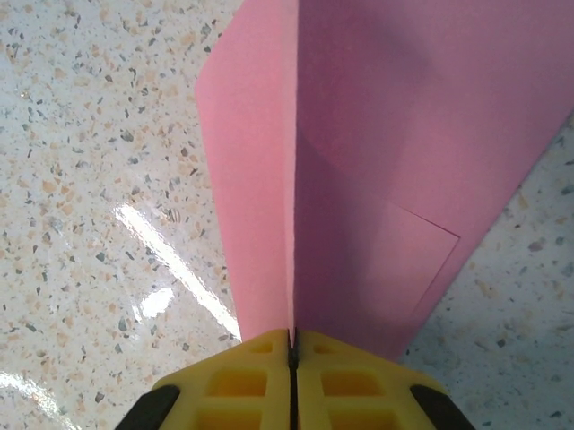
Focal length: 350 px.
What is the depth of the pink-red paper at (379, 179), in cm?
9.9
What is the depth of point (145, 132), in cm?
11.1
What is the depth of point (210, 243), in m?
0.11
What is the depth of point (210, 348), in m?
0.11
